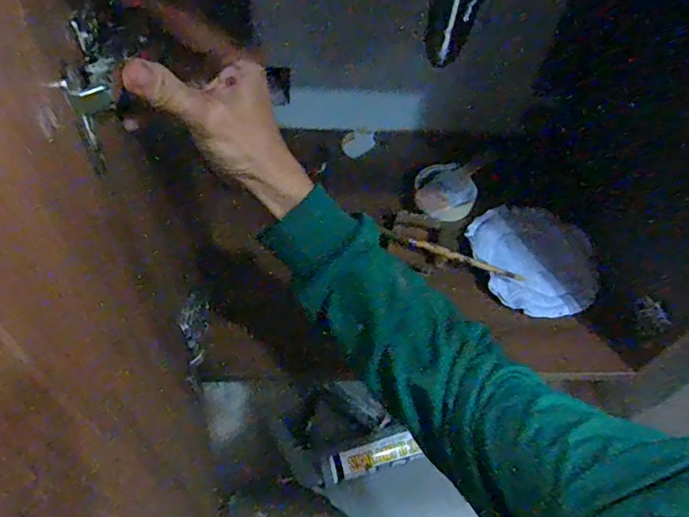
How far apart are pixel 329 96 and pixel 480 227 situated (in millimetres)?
310

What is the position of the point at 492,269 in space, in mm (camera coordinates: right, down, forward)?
(183, 13, 633)

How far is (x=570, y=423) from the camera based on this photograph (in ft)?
1.145

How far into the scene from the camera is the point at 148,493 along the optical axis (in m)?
0.565

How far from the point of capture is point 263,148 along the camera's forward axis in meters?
0.337

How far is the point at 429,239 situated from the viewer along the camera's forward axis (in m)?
0.661

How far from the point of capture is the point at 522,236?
2.324 ft

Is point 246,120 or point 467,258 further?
point 467,258

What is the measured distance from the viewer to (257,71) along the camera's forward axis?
329mm

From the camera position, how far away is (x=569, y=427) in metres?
0.349

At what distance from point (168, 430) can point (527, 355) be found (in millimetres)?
451

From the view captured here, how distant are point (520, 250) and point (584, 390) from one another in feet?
0.626

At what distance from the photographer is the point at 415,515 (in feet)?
2.374

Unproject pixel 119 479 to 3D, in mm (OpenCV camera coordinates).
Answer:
(-246, 241, 561)

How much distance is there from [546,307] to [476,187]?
0.193 m

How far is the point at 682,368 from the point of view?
577mm

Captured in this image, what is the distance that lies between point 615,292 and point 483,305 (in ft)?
0.509

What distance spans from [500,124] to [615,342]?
301 mm

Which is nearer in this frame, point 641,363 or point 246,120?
point 246,120

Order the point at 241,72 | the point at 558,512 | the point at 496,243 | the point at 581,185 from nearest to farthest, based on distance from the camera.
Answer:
the point at 241,72, the point at 558,512, the point at 581,185, the point at 496,243

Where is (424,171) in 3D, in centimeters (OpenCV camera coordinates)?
(11.4, -12.3, 73.1)

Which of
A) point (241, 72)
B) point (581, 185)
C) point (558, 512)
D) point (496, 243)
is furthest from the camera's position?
point (496, 243)

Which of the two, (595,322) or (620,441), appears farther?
(595,322)
